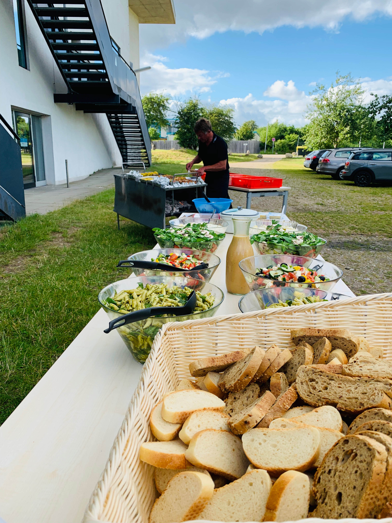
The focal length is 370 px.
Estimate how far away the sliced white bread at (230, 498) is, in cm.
65.9
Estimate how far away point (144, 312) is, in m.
1.170
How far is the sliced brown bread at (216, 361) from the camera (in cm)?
107.4
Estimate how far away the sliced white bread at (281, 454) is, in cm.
73.6
